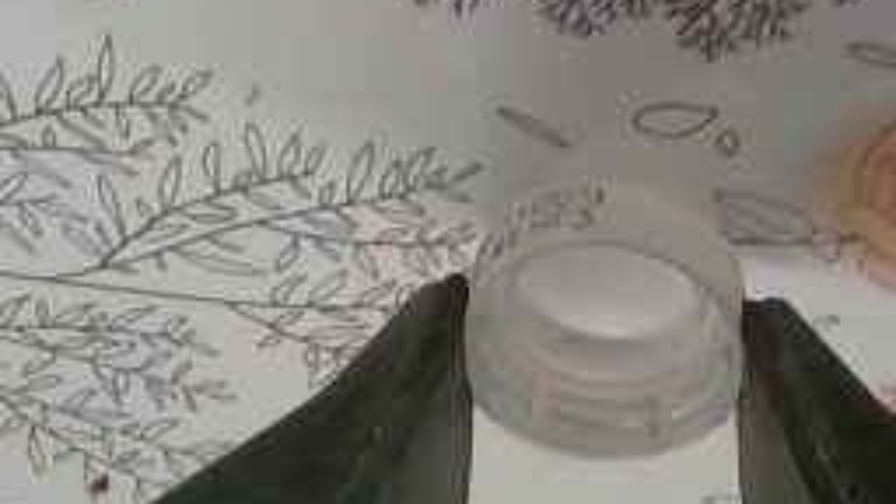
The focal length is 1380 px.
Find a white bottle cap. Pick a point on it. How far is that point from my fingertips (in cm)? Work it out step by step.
Where the fingertips would meet: at (606, 318), depth ≈ 14.9 cm
White bottle cap: at (603, 288), depth ≈ 14.1 cm
Ahead = object depth - fingertip depth = 14.1 - 14.9 = -0.8 cm
Right of the fingertips ≈ 0.0 cm
Down from the fingertips ≈ -0.4 cm
Total distance = √(ahead² + right² + down²) = √((-0.8)² + 0.0² + (-0.4)²) = 0.9 cm
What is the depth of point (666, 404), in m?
0.141
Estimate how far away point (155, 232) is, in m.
0.163
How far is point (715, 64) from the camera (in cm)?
14.1
